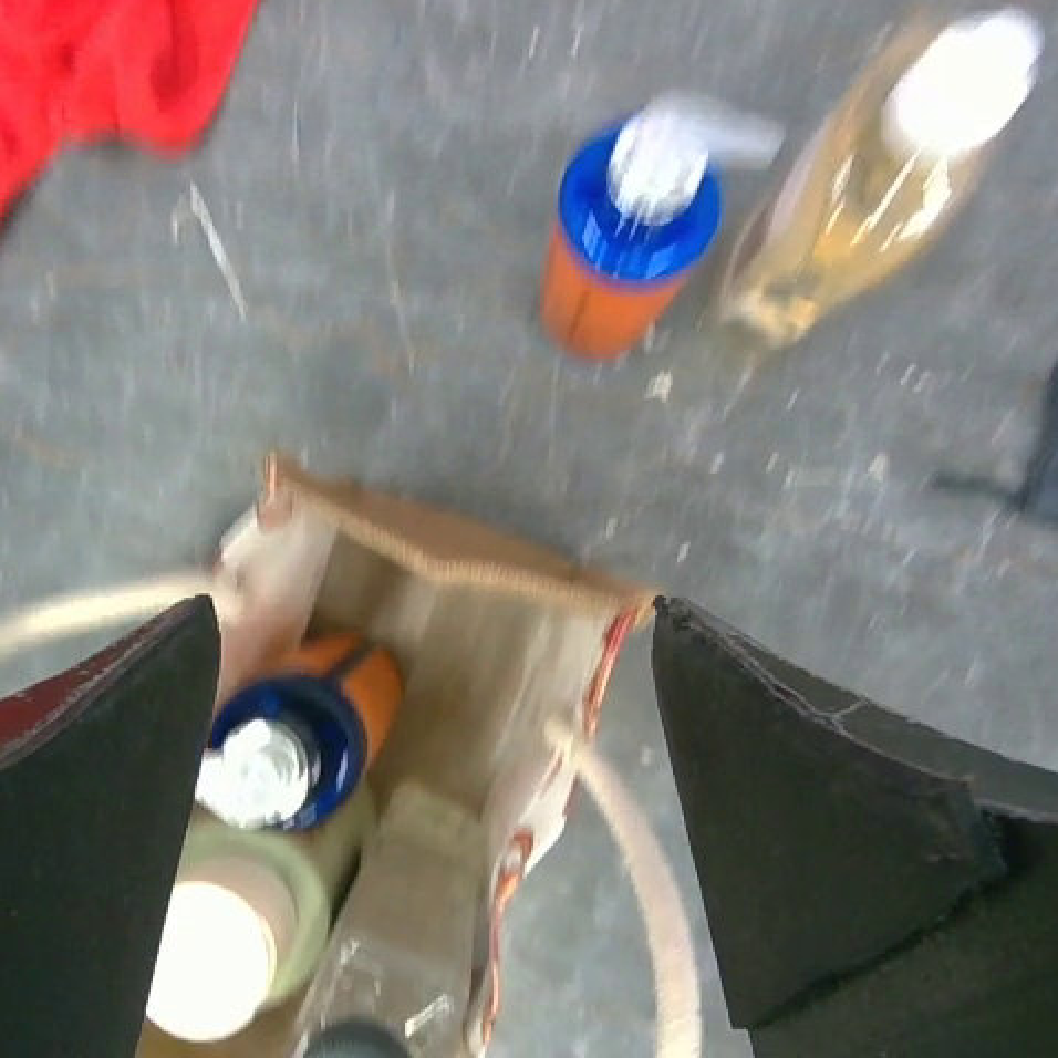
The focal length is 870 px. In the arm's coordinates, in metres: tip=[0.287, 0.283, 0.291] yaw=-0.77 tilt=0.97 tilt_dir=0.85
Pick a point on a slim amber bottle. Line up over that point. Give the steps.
Slim amber bottle: at (875, 162)
Going straight down, the gripper lands at: (473, 608)
Error right in the image ≈ 0.128 m
Error up in the image ≈ 0.138 m
Image right, in the arm's axes = (cos(yaw), sin(yaw)) = (cos(-0.77), sin(-0.77)) = (0.718, -0.696)
Image up, in the arm's axes = (-sin(yaw), cos(yaw)) = (0.696, 0.718)
Move = error right × image right + error up × image up = 0.128 × (0.718, -0.696) + 0.138 × (0.696, 0.718) = (0.188, 0.010) m
Goal = tip + move = (0.287, 0.283) + (0.188, 0.010) = (0.475, 0.293) m
Length of the move = √(0.188² + 0.010²) = 0.188 m
Lined up already (within 0.02 m)? 0.188 ≥ 0.02, so no
